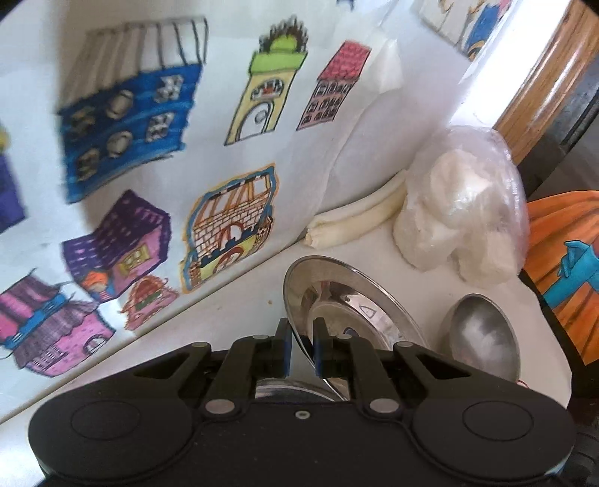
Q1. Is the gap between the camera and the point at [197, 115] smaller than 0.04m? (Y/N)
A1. N

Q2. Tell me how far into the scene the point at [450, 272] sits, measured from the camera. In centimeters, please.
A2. I'd say 34cm.

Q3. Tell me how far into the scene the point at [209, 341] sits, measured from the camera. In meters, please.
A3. About 0.20m.

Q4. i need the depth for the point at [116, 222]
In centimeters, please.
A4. I'd estimate 10cm.

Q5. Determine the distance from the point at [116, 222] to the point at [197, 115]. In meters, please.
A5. Looks like 0.06m.

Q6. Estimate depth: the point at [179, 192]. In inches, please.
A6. It's about 5in away.

